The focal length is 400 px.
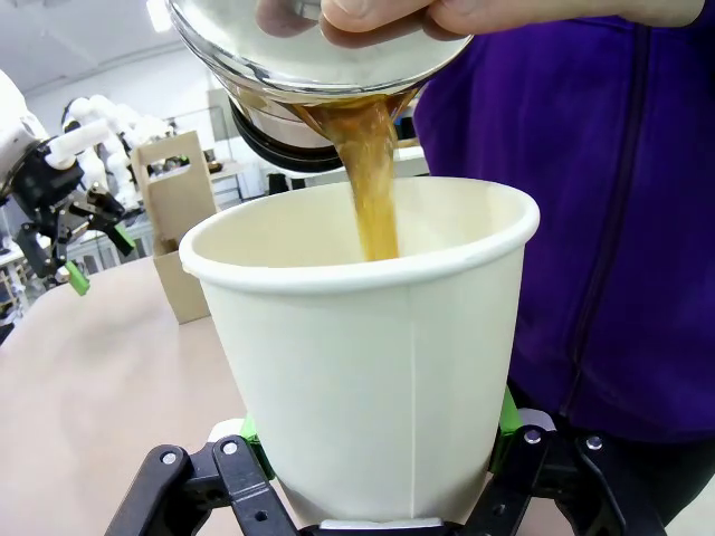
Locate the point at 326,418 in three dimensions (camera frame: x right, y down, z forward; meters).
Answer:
(-0.006, 0.027, 0.075)

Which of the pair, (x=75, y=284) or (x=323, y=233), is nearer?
(x=323, y=233)

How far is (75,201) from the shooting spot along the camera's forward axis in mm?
394

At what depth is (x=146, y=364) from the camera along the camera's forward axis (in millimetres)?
395

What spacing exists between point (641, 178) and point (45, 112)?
7119 mm

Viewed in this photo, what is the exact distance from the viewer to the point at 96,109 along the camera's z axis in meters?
1.658

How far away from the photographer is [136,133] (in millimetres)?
1877

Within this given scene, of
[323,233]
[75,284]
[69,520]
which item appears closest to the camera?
[323,233]

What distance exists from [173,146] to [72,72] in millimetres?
6234

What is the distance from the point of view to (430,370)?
0.071m

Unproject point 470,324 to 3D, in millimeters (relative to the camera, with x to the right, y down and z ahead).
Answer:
(20, 8, 70)

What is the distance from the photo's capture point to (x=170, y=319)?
49.0cm

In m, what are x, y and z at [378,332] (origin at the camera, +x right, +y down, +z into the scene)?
(0.003, 0.009, 0.065)

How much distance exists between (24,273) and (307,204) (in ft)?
8.122

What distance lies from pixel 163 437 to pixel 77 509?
9.9 cm

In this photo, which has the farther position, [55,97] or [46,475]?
[55,97]

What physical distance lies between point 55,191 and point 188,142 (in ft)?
0.612

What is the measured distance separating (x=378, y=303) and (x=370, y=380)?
1.6cm

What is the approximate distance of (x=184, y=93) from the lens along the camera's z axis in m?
5.367

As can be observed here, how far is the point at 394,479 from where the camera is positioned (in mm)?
82

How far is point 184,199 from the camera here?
0.504 m

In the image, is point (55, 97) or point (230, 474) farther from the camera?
point (55, 97)

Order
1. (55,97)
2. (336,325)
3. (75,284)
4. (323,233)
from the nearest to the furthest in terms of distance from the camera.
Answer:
(336,325) < (323,233) < (75,284) < (55,97)
